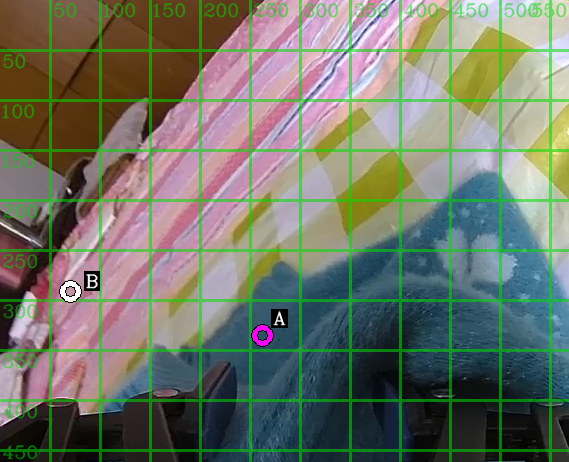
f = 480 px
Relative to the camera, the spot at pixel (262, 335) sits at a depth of 0.29 m.
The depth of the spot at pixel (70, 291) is 1.00 m.
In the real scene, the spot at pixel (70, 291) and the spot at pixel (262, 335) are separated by 0.85 m, point to point.
